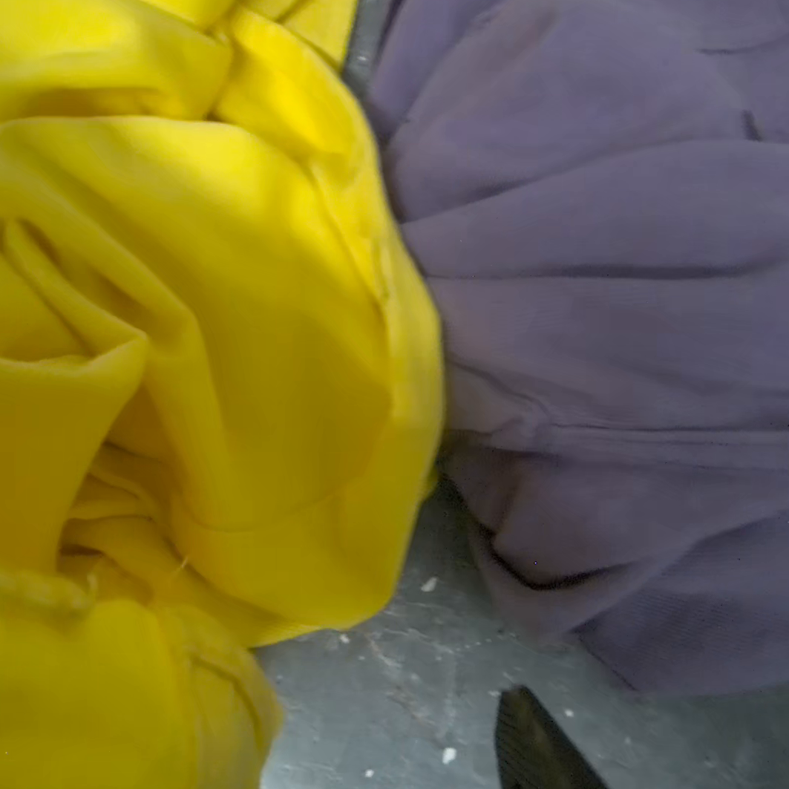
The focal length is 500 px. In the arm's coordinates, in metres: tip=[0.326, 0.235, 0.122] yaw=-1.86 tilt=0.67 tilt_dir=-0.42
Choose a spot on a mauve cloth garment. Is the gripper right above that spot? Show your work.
Mauve cloth garment: pixel (749, 306)
Spot straight below the gripper: (351, 636)
Error right in the picture ≈ 0.102 m
Error up in the picture ≈ 0.087 m
Picture right, in the arm's axes = (cos(yaw), sin(yaw)) = (cos(-1.86), sin(-1.86)) = (-0.285, -0.958)
Picture up, in the arm's axes = (-sin(yaw), cos(yaw)) = (0.958, -0.285)
Move = error right × picture right + error up × picture up = 0.102 × (-0.285, -0.958) + 0.087 × (0.958, -0.285) = (0.054, -0.123) m
Target = tip + move = (0.326, 0.235) + (0.054, -0.123) = (0.380, 0.112) m
Length of the move = √(0.054² + (-0.123)²) = 0.134 m
Lined up (within 0.02 m)? 0.134 ≥ 0.02, so no
